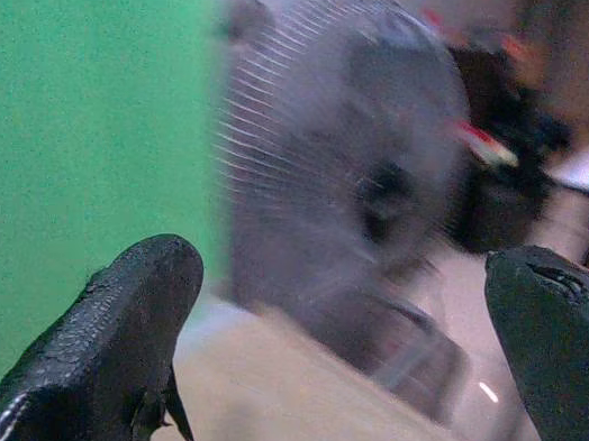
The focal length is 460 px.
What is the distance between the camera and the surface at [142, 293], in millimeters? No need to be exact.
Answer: 74 mm
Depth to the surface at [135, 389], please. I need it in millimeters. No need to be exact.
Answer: 72 mm
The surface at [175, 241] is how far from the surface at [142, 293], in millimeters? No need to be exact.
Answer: 19 mm
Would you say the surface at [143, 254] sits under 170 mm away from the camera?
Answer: Yes
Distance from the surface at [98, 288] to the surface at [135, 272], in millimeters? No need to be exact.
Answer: 7 mm
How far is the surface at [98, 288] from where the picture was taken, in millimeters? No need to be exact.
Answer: 72 mm
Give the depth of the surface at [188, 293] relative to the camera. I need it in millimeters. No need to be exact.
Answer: 95 mm
